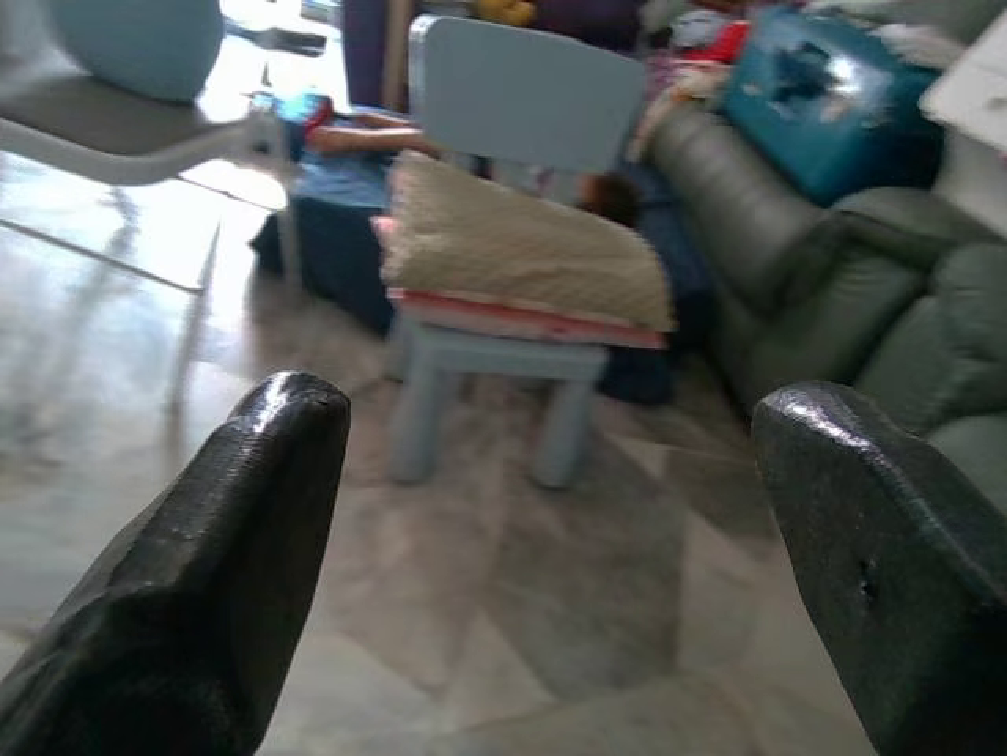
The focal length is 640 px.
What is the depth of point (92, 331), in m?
1.104
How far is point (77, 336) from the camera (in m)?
1.086
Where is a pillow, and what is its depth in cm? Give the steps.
Location: (527, 254)
Edges: (384, 221), (658, 261)
Size in the image = sqrt((658 - 384)^2 + (261 - 221)^2) = 277 px
True size: about 41.4 cm
Distance = focal length * true size / size in the image = 640 * 41.4 / 277 = 95.7 cm
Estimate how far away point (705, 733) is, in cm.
85.5
